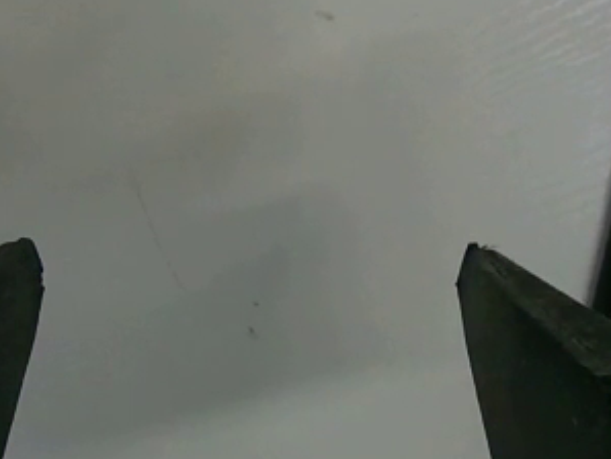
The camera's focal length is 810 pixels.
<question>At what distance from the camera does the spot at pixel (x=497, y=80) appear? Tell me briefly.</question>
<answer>Relative to the camera, the spot at pixel (x=497, y=80) sits at a depth of 20.6 cm.</answer>
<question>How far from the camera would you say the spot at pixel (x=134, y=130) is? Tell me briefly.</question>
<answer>Looking through the camera, the spot at pixel (x=134, y=130) is about 21.3 cm away.</answer>
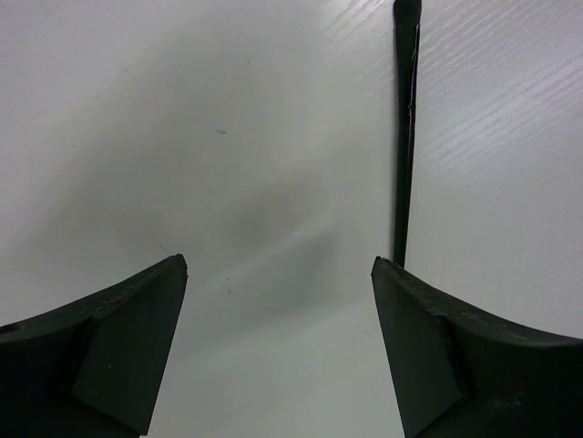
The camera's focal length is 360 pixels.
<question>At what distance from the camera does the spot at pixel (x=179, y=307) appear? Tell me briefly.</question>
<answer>Relative to the camera, the spot at pixel (x=179, y=307) sits at a depth of 14.4 cm.</answer>
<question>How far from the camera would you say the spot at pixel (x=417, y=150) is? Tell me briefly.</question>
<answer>Looking through the camera, the spot at pixel (x=417, y=150) is about 17.1 cm away.</answer>
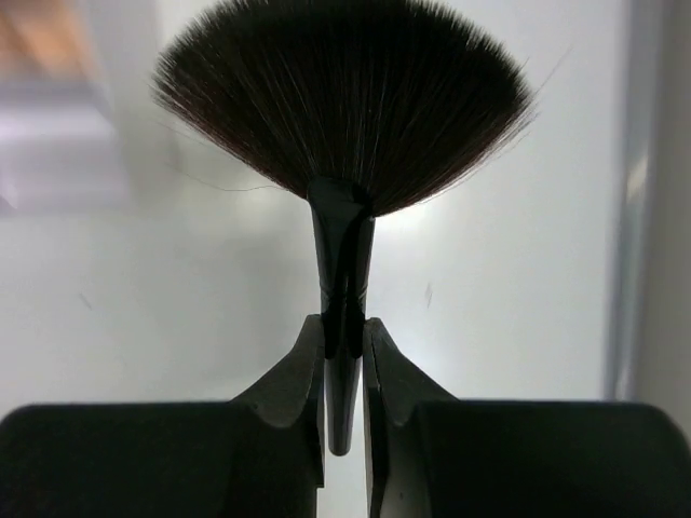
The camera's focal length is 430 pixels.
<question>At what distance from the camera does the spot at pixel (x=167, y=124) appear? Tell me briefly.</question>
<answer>Relative to the camera, the spot at pixel (x=167, y=124) sits at a depth of 23.7 cm.</answer>
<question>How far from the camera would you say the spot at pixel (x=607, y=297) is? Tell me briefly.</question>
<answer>Looking through the camera, the spot at pixel (x=607, y=297) is about 29.5 cm away.</answer>
